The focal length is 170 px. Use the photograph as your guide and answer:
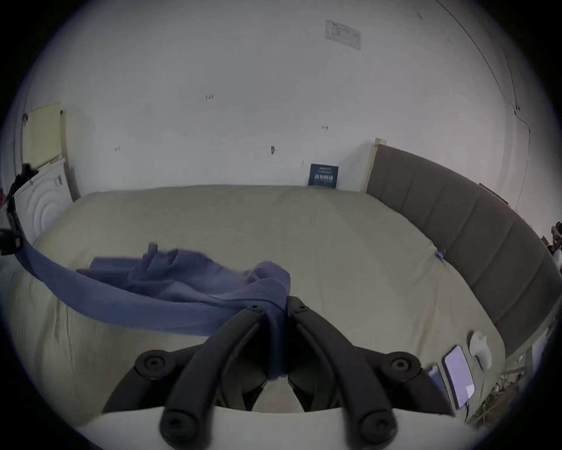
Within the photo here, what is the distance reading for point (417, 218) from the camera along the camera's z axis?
53.0 centimetres

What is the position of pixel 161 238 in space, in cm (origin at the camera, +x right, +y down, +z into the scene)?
(-33.8, 3.6, 39.1)

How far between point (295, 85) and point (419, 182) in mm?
739

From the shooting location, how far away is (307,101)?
0.696 meters

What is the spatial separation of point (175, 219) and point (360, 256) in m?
0.577

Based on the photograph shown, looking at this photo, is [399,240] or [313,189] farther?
[313,189]

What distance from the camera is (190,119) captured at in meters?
0.656

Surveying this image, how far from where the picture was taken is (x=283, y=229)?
19.44 inches

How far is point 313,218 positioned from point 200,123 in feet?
2.394

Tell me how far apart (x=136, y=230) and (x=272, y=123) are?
2.500 ft

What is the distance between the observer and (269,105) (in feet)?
2.263

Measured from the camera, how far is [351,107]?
0.726 meters

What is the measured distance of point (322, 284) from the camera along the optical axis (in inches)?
13.00

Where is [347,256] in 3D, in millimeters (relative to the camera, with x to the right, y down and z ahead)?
(175, 81, 410)

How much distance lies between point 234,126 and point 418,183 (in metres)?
0.897

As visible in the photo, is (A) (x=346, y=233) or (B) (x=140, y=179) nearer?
(A) (x=346, y=233)

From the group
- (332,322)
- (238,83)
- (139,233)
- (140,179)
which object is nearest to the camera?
(332,322)

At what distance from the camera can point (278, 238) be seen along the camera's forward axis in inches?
17.94

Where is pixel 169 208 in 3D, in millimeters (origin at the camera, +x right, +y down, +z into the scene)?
(-427, -66, 541)

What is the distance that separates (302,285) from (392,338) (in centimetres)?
21.7

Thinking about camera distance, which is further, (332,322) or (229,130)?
(229,130)

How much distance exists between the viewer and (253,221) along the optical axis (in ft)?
1.692

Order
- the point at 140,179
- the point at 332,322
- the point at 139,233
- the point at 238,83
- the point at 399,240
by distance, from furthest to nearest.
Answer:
the point at 140,179 > the point at 238,83 > the point at 399,240 > the point at 139,233 > the point at 332,322
